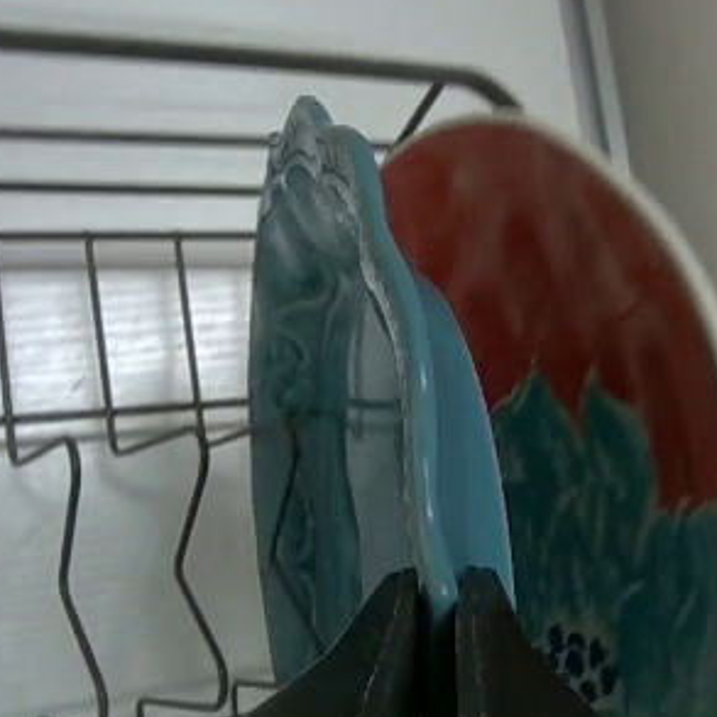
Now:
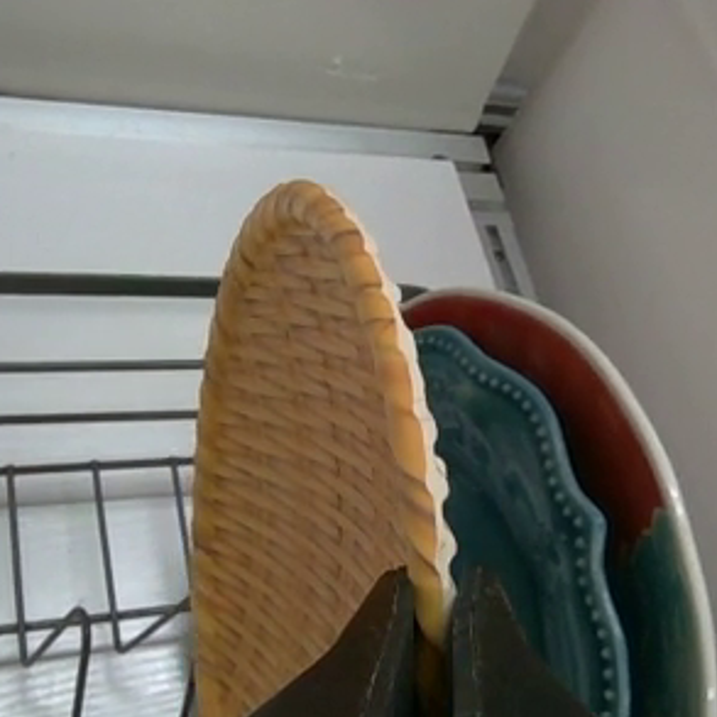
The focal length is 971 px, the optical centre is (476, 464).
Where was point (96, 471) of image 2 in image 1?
[89, 242]
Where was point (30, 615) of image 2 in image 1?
[19, 405]
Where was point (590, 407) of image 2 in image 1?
[682, 344]
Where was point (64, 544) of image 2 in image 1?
[58, 317]
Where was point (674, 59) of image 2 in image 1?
out of view
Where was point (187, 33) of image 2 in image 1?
out of view
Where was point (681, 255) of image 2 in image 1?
out of view
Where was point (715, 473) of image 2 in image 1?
out of view
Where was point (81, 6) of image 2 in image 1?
out of view
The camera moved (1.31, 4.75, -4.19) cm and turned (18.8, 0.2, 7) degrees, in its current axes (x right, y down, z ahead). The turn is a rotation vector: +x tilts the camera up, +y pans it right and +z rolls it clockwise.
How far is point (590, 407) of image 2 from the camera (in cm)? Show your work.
In image 1: (682, 344)
Lens distortion: small
With the camera's turn undone = (682, 344) rotated by (-18.8, -0.2, -7) degrees = (684, 641)
Disparity in y = 641 - 407 = 234 px
Pixels from centre = 641 - 464 = 177 px
Depth = (focal length * move down - pixels from centre * move ahead) / disparity = (971 * 4.75 - 177 * (-4.19)) / 234 = (4612.25 - (-741.63)) / 234 = 5353.88 / 234 = 22.9 cm
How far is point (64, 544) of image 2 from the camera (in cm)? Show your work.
In image 1: (58, 317)
Lens distortion: small
With the camera's turn undone = (58, 317) rotated by (-18.8, -0.2, -7) degrees = (53, 691)
Disparity in y = 691 - 544 = 147 px
Pixels from centre = 691 - 464 = 227 px
Depth = (focal length * move down - pixels from centre * move ahead) / disparity = (971 * 4.75 - 227 * (-4.19)) / 147 = (4612.25 - (-951.13)) / 147 = 5563.38 / 147 = 37.8 cm
